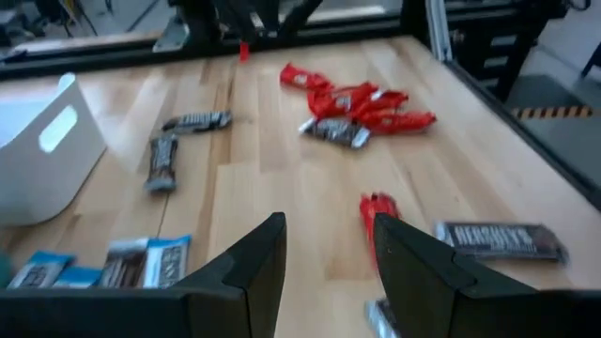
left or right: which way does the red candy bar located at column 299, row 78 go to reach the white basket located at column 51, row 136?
Left
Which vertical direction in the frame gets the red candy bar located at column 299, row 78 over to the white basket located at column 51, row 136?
Down
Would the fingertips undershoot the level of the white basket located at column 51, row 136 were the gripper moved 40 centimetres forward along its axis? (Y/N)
N
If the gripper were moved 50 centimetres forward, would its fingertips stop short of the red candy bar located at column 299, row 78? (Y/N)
N
